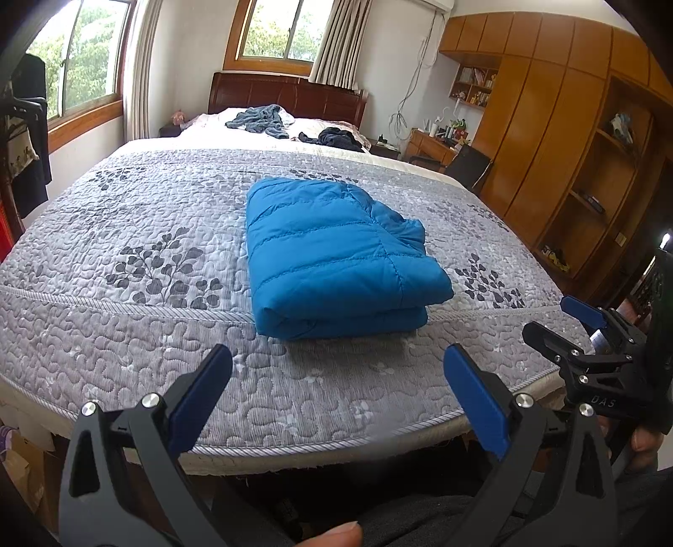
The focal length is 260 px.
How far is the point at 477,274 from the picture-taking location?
0.52m

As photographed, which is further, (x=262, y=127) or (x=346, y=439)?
(x=262, y=127)

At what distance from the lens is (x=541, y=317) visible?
0.47 m

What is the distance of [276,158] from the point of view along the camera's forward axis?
0.71 metres

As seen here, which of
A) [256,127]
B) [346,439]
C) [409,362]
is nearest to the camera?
[346,439]

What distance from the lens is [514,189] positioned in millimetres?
1432

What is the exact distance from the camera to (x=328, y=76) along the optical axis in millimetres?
2294

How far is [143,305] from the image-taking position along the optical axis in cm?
26.7

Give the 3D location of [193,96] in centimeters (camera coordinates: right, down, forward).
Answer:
(-188.9, -231.3, 235.6)

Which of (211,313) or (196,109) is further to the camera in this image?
(196,109)

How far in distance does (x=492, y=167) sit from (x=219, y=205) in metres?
1.94

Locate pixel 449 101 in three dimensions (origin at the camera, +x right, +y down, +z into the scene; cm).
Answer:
(146.0, -230.0, 261.6)

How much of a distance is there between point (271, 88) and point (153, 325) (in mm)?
3155

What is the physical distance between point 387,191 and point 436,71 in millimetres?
3058

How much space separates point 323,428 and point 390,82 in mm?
3394

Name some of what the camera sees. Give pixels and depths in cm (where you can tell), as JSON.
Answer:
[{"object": "grey quilted bed", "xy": [126, 345], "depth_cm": 22.4}, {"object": "blue puffer jacket", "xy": [337, 257]}]

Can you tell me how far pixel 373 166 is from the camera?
33.18 inches

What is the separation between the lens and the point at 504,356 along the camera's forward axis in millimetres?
359
